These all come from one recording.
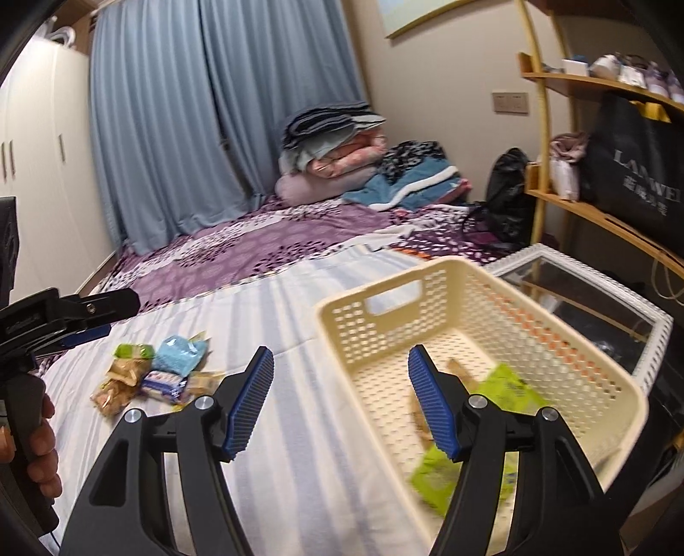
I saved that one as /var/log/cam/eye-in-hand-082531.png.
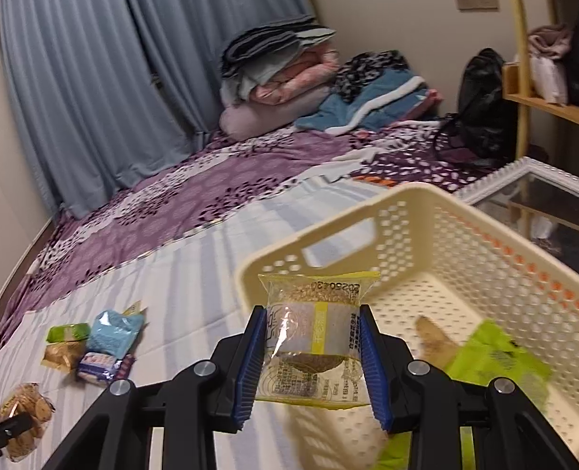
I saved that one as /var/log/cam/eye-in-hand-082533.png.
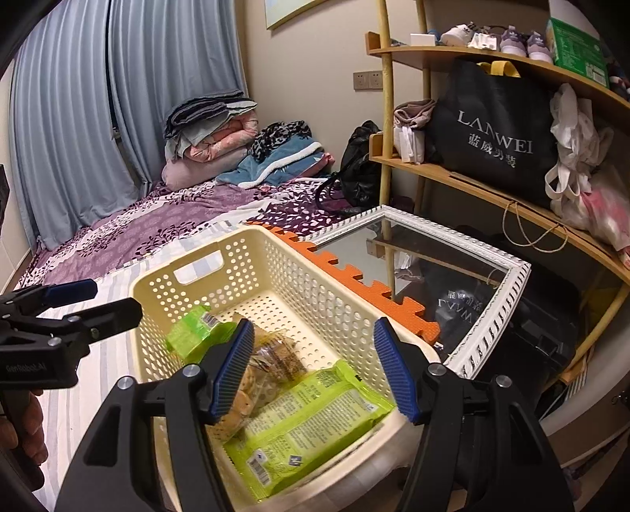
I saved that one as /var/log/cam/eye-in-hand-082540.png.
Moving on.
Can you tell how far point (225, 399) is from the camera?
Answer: 2.8 inches
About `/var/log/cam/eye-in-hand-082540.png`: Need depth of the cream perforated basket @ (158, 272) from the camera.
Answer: 10.1 inches
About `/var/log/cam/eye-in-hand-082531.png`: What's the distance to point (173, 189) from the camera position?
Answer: 50.9 inches
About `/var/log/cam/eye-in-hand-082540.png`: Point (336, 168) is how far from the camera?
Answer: 47.2 inches
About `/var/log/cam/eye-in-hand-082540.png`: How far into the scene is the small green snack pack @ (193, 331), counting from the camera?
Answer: 8.5 inches
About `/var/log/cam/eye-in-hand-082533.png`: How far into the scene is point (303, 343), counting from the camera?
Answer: 4.1 inches
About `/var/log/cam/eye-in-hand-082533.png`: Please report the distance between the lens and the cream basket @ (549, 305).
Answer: 5.3 inches
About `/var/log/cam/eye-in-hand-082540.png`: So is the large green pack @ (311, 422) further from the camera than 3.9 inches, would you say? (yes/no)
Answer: yes
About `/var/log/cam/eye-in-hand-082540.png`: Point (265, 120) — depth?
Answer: 57.6 inches
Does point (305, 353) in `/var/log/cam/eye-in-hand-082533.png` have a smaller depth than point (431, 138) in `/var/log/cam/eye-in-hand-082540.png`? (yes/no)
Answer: yes
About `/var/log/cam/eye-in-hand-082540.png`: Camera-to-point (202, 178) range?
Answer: 49.6 inches
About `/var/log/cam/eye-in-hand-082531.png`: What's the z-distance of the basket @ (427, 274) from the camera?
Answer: 11.7 inches
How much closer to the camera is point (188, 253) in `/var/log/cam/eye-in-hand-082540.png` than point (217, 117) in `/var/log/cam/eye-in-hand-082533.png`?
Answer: 50.3 inches
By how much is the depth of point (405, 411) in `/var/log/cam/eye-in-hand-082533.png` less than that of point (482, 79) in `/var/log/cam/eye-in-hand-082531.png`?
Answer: 25.7 inches
